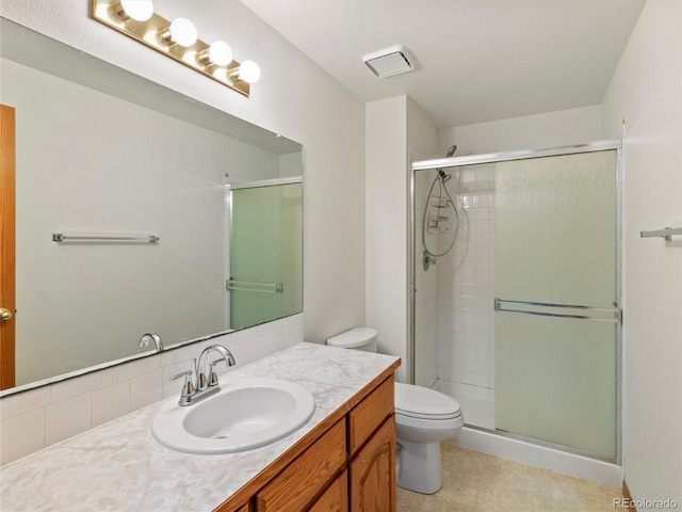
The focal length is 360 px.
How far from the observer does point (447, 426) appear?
1825 millimetres

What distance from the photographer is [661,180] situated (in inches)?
54.9

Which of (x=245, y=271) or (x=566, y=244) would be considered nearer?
(x=245, y=271)

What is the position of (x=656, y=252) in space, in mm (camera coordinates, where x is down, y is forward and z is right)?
(-15, 1429, 1260)

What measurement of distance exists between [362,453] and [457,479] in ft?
3.78

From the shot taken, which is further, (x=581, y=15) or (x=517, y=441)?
(x=517, y=441)

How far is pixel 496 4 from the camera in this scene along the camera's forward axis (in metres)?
1.57

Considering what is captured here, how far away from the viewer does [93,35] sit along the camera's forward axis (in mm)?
1039

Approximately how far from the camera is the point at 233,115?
59.2 inches

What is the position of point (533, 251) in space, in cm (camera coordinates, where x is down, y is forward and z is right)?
(-3, 219, 118)

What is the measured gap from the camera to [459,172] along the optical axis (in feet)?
10.4

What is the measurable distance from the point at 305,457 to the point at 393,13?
5.91 feet

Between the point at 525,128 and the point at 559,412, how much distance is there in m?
2.16

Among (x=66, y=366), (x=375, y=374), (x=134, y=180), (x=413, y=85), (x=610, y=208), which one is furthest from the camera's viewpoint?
(x=413, y=85)

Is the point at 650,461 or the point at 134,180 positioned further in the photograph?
the point at 650,461

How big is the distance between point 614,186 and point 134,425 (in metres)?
2.47

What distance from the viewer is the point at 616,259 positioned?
199 centimetres

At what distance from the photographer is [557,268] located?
83.7 inches

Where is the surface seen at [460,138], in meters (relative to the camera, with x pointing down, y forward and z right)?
(-1.06, 3.23, 1.08)

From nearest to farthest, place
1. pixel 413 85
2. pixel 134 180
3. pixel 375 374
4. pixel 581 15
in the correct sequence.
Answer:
1. pixel 134 180
2. pixel 375 374
3. pixel 581 15
4. pixel 413 85

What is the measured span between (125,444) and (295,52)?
1.87 m

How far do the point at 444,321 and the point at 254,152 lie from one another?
2.39m

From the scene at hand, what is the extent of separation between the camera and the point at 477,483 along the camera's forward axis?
2020 mm
